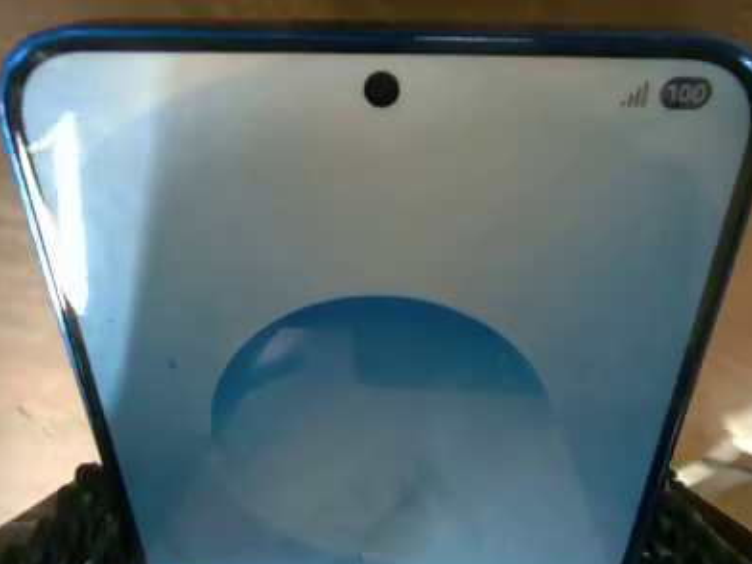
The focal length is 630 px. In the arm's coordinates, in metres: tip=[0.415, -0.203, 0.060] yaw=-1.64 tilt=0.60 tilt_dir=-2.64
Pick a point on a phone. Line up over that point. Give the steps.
Phone: pixel (388, 229)
Where the gripper would land: (390, 505)
Gap right in the picture ≈ 0.005 m
Gap up in the picture ≈ 0.046 m
Picture right, in the arm's axes = (cos(yaw), sin(yaw)) = (cos(-1.64), sin(-1.64)) = (-0.069, -0.998)
Picture up, in the arm's axes = (-sin(yaw), cos(yaw)) = (0.998, -0.069)
Move = gap right × picture right + gap up × picture up = 0.005 × (-0.069, -0.998) + 0.046 × (0.998, -0.069) = (0.046, -0.008) m
New position = tip + move = (0.415, -0.203) + (0.046, -0.008) = (0.461, -0.211) m
Length of the move = √(0.046² + (-0.008)²) = 0.047 m
Already lined up (within 0.02 m)? 0.047 ≥ 0.02, so no
